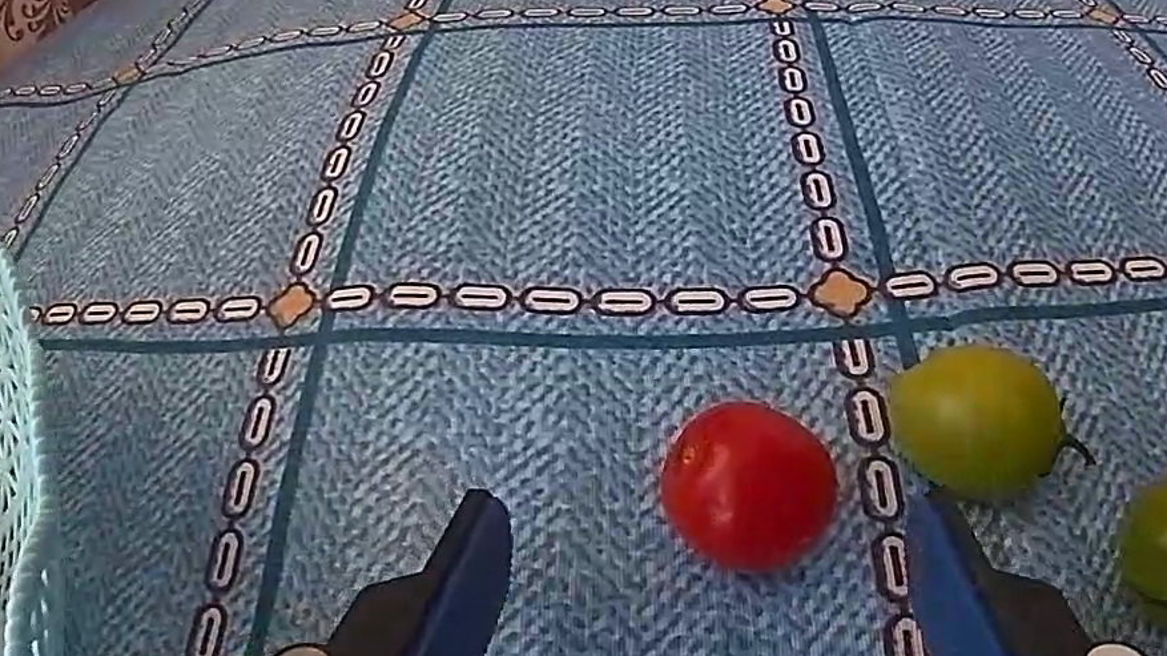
farther from camera: the red tomato at <744, 483> or the blue cloth at <366, 218>?
Answer:
the blue cloth
the red tomato at <744, 483> how wide
Answer:
3.0 centimetres
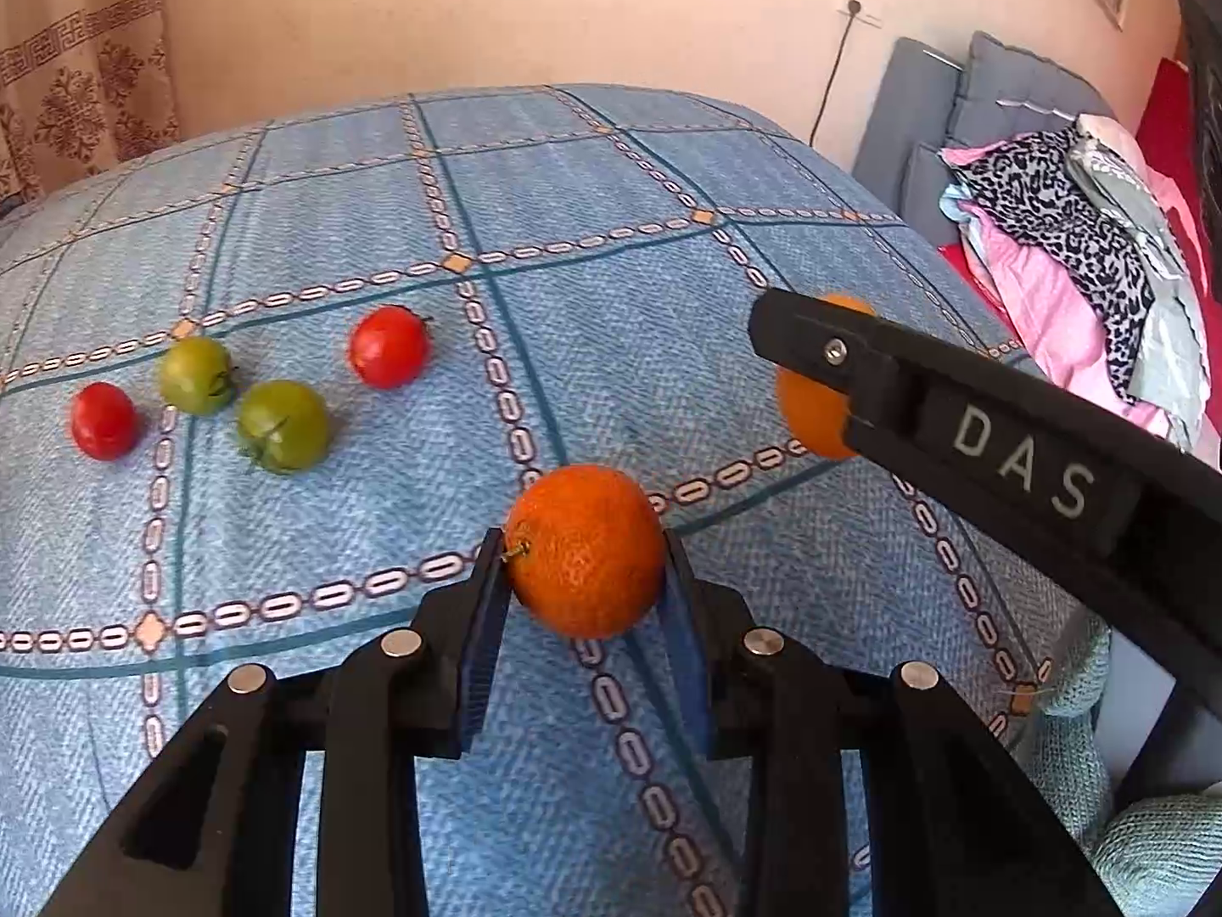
farther from camera: the red tomato at <388, 346> or the blue cloth at <585, 243>?
Answer:
the blue cloth
the orange at <581, 534> how wide
Answer:
3.5 centimetres
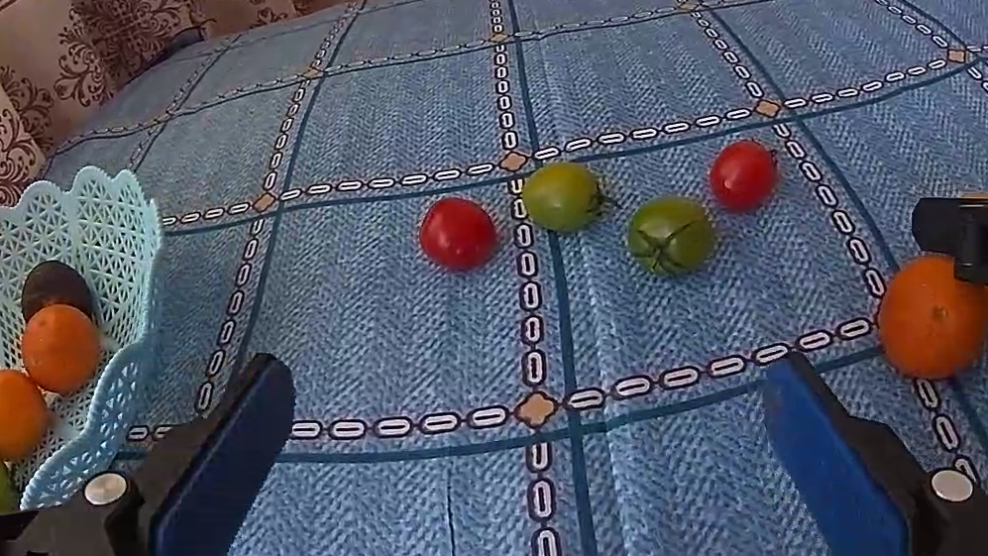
farther from camera: the green fruit at <670, 234> or the small orange fruit at <934, 319>?
Answer:
the green fruit
the green fruit at <670, 234> how wide
Answer:
3.2 centimetres
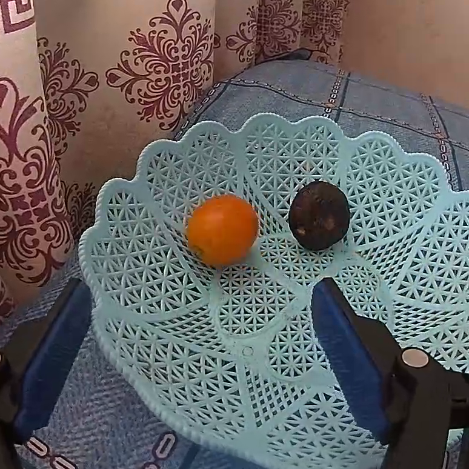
the small orange fruit at <224, 225> how wide
Answer:
3.9 centimetres
